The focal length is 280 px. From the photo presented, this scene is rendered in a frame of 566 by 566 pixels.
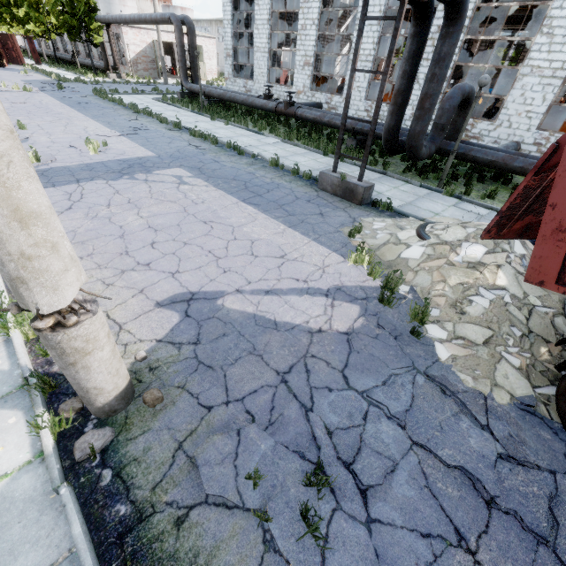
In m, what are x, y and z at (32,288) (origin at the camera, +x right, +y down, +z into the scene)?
(-1.93, 0.04, 2.18)

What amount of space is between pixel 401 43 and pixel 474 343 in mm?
84832

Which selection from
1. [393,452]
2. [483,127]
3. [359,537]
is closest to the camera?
[359,537]

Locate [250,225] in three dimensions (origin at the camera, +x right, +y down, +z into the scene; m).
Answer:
(-0.82, -1.47, 7.19)

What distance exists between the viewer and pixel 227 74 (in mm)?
24781

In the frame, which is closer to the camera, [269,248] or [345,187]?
[269,248]

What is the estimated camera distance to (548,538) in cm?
266

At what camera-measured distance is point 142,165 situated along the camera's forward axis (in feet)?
33.0

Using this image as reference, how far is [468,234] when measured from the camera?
552cm

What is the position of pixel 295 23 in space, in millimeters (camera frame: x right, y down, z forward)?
(1221, -24721, 26953)

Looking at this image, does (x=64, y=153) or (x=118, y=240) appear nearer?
(x=118, y=240)

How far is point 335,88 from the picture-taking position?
75.8ft

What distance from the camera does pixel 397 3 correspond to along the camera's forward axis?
2855 centimetres

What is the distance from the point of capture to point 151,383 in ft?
11.8

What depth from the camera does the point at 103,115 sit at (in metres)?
16.4

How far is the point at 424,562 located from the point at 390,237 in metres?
5.56

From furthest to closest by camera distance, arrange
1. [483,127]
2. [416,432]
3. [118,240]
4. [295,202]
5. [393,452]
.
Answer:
[483,127] > [295,202] > [118,240] > [416,432] > [393,452]

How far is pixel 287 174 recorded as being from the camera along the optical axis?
10.6m

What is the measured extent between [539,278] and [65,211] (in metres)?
9.35

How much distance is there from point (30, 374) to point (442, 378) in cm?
517

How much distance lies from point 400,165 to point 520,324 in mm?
10334

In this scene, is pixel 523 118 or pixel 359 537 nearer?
pixel 359 537

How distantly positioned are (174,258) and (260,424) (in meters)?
3.81
